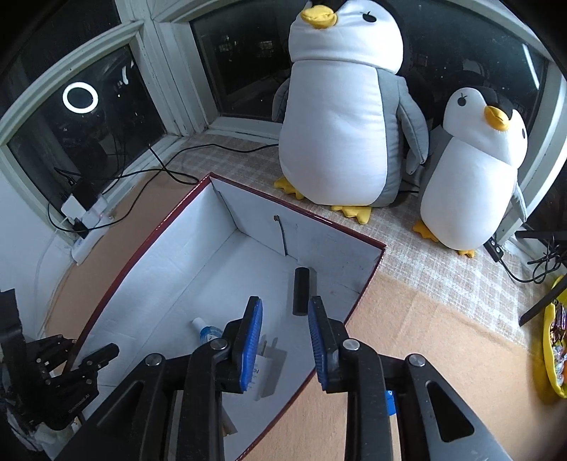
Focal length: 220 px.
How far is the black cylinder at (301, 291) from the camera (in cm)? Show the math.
True size: about 5.4 cm
Edge pixels: (300, 316), (303, 267)
Size in the image = sqrt((303 - 300)^2 + (316 - 267)^2) = 49 px
Distance = focal length * true size / size in the image = 220 * 5.4 / 49 = 24.2 cm
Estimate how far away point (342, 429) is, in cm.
15.7
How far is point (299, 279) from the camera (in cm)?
23.6
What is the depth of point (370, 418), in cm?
4.1
